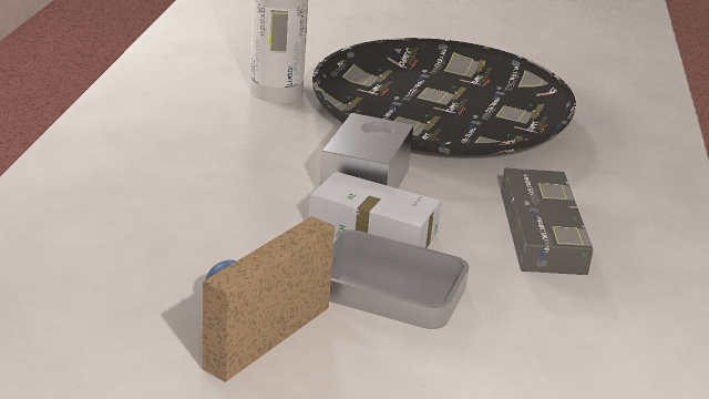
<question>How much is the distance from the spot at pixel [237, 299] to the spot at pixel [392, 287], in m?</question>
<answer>around 0.147 meters</answer>
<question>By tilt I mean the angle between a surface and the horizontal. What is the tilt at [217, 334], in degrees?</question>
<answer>around 90°</answer>
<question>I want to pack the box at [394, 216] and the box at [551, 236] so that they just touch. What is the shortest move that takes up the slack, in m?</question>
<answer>around 0.056 meters</answer>
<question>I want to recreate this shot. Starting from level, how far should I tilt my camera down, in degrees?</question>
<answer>around 29°</answer>
